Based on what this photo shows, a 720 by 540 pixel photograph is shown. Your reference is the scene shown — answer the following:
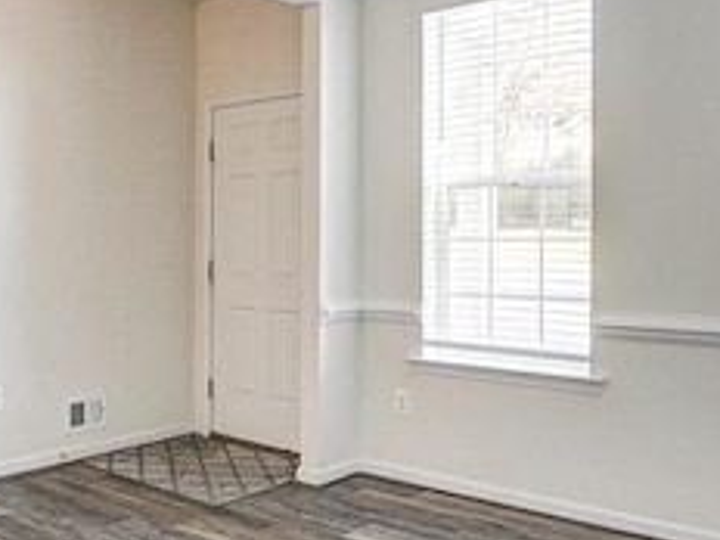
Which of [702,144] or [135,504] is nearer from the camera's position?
[702,144]

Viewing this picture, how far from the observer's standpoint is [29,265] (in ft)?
16.1

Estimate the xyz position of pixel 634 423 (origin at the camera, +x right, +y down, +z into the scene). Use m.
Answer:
(1.18, 0.65, 3.65)

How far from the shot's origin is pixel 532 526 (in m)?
3.85

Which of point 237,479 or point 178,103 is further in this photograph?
point 178,103

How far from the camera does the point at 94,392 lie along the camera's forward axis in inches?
206

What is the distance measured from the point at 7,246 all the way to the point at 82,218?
478 millimetres

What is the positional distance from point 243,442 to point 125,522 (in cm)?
154

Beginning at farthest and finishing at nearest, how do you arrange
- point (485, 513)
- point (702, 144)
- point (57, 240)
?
point (57, 240) > point (485, 513) > point (702, 144)

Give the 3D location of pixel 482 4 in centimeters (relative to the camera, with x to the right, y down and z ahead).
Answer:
(61, -131, 414)

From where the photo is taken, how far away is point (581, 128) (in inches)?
150

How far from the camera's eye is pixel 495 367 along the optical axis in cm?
412

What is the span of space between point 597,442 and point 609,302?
0.62 meters

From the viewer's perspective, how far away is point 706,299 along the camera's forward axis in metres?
3.41

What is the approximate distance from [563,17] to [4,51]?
2.98 meters

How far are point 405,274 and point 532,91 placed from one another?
116 centimetres

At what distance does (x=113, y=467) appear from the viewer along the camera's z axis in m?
4.96

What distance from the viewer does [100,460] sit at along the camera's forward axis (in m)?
5.09

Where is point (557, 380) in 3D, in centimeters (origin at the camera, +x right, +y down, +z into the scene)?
(90, 49, 387)

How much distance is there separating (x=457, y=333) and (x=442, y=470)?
696 mm

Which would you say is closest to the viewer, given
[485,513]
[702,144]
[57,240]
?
[702,144]

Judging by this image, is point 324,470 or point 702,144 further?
point 324,470

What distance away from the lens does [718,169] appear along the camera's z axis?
334 centimetres
